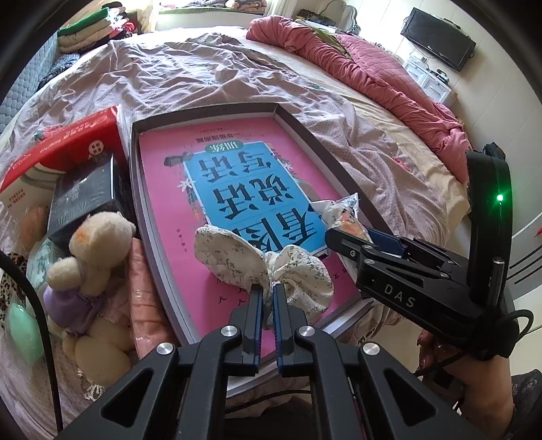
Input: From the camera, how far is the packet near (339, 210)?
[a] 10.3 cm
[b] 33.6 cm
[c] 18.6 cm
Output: c
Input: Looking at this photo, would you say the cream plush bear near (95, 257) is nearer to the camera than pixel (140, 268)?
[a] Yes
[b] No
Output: a
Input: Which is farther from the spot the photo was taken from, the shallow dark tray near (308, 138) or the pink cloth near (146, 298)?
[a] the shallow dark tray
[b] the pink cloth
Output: a
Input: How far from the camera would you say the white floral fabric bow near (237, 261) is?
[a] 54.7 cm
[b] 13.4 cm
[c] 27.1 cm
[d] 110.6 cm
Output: b
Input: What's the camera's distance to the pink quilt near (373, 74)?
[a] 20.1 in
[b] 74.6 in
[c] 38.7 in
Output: a
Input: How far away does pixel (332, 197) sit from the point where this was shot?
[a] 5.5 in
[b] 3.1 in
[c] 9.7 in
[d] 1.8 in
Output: c
